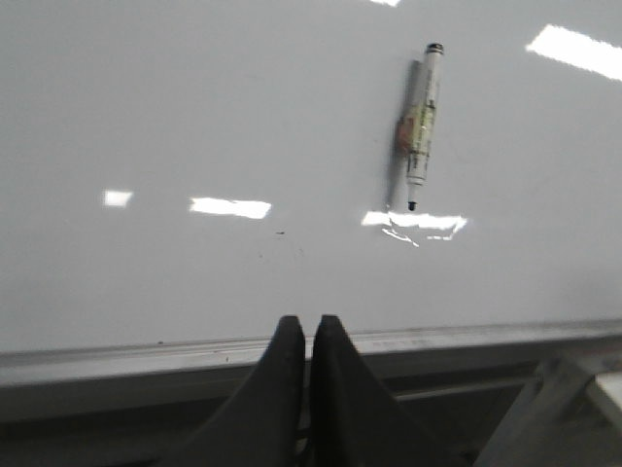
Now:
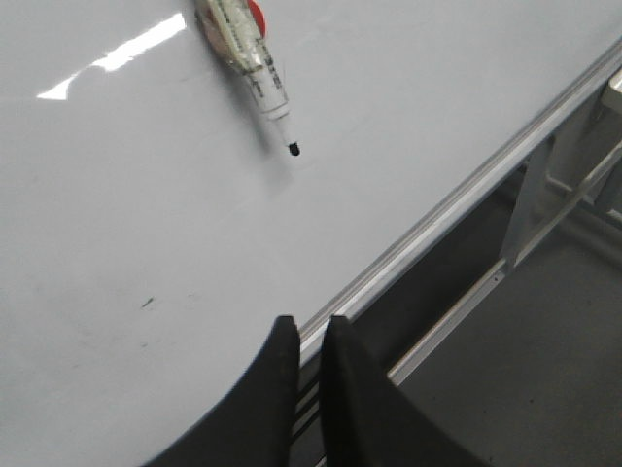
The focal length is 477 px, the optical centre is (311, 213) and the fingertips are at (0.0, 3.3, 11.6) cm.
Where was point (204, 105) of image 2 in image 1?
[376, 158]
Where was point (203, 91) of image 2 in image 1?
[380, 152]
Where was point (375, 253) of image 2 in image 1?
[407, 323]
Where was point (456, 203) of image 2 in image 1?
[472, 336]
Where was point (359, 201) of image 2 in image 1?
[418, 278]
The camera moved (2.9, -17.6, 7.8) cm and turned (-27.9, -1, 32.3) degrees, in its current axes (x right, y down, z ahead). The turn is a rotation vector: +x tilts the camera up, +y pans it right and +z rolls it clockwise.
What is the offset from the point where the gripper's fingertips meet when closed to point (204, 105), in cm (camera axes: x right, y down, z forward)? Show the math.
In image 1: (376, 158)
Lens distortion: small
Without the rotation = (376, 158) rotated by (27.9, 1, -32.3) degrees = (276, -139)
Parallax in y = -139 - 105 = -244 px
Pixels from centre = -139 - 213 = -352 px
Depth = (focal length × move down - pixels from centre × move ahead) / parallax = (477 × (-17.6) - (-352) × 7.8) / (-244) = (-8395.2 - (-2745.6)) / (-244) = -5649.6 / (-244) = 23.2 cm
Right of the camera = (x - centre x) × depth / focal length = (204 - 311) × 23.2 / 477 = -5.2 cm
Down from the camera = (y - centre y) × depth / focal length = (105 - 213) × 23.2 / 477 = -5.3 cm
From the fingertips = (right, down, depth) - fingertips = (-5.2, -5.3, 23.2) - (0.0, 3.3, 11.6) = (-5.2, -8.6, 11.6) cm
Between the fingers? no
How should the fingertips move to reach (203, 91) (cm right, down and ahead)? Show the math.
In image 1: (380, 152)
Lens distortion: small
Without the rotation = (380, 152) rotated by (27.9, 1, -32.3) degrees = (276, -150)
Parallax in y = -150 - 91 = -241 px
Pixels from centre = -150 - 213 = -363 px
Depth = (focal length × move down - pixels from centre × move ahead) / parallax = (477 × (-17.6) - (-363) × 7.8) / (-241) = (-8395.2 - (-2831.4)) / (-241) = -5563.8 / (-241) = 23.1 cm
Right of the camera = (x - centre x) × depth / focal length = (203 - 311) × 23.1 / 477 = -5.2 cm
Down from the camera = (y - centre y) × depth / focal length = (91 - 213) × 23.1 / 477 = -5.9 cm
From the fingertips = (right, down, depth) - fingertips = (-5.2, -5.9, 23.1) - (0.0, 3.3, 11.6) = (-5.2, -9.2, 11.5) cm
Between the fingers? no
